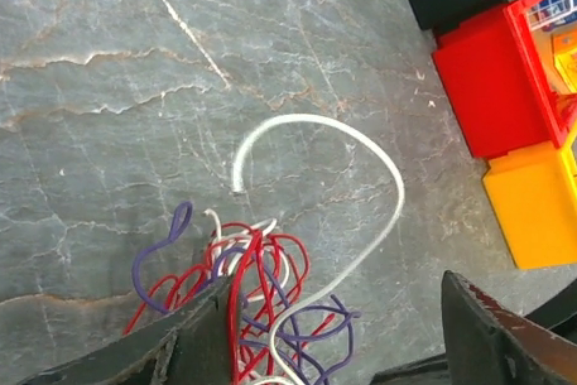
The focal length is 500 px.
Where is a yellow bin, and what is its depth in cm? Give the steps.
Position in the image: (539, 197)
Opposite edges: (535, 146), (574, 262)
Size in the image = √((574 - 535)² + (262 - 146)²) = 122 px
True size ≈ 11.1 cm
Distance from the camera = focal length · true size / size in the image = 500 · 11.1 / 122 = 45.5 cm
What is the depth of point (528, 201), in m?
0.44
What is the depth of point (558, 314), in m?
0.21
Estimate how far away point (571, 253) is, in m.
0.44
